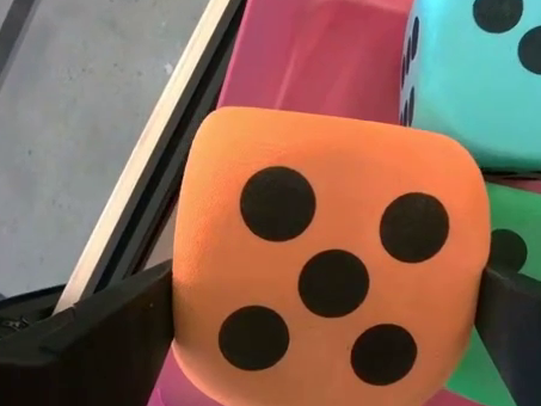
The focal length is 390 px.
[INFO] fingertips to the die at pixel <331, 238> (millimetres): 19
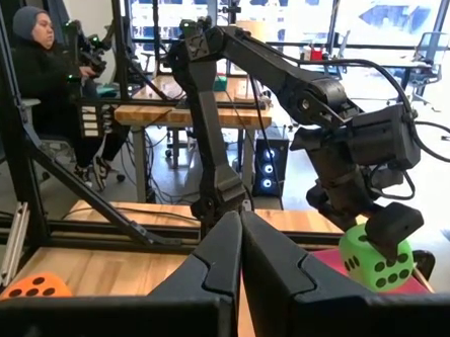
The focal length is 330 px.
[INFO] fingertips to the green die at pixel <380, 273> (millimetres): 393
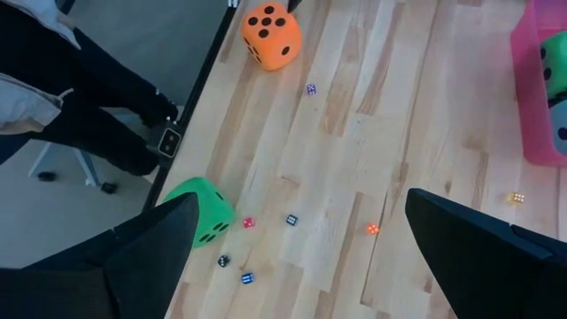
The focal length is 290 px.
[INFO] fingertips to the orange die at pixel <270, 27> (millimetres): 422
